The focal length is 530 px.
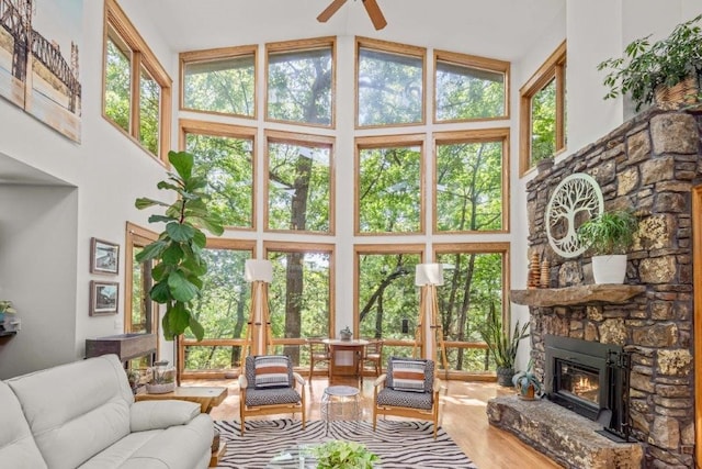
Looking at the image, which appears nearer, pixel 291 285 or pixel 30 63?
pixel 30 63

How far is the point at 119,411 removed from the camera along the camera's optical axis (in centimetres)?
380

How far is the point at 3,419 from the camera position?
107 inches

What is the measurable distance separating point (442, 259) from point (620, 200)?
416 centimetres

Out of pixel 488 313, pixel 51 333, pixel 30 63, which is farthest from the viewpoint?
pixel 488 313

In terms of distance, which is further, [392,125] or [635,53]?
[392,125]

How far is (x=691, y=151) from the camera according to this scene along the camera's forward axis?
3.96m

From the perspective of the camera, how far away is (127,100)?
6168mm

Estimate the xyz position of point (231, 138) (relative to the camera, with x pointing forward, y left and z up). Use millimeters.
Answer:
(8414, 1880, 1507)

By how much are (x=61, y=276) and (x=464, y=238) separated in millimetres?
5743

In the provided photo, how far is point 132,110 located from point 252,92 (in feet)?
8.52

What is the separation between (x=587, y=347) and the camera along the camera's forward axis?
486 centimetres

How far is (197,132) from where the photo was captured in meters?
8.20

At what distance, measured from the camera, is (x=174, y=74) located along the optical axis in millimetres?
7949

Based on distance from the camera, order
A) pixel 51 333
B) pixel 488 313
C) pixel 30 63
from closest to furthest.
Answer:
pixel 30 63 < pixel 51 333 < pixel 488 313

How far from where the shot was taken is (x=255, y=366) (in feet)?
18.7

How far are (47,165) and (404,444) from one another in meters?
3.89

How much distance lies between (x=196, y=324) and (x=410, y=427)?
2455mm

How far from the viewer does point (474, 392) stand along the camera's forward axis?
24.2 feet

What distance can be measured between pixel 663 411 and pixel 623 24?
130 inches

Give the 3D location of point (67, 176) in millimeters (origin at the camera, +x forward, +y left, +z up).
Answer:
(4438, 2362, 484)

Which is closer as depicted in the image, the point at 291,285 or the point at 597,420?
the point at 597,420

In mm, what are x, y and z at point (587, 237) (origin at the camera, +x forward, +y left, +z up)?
(4434, -1967, -27)
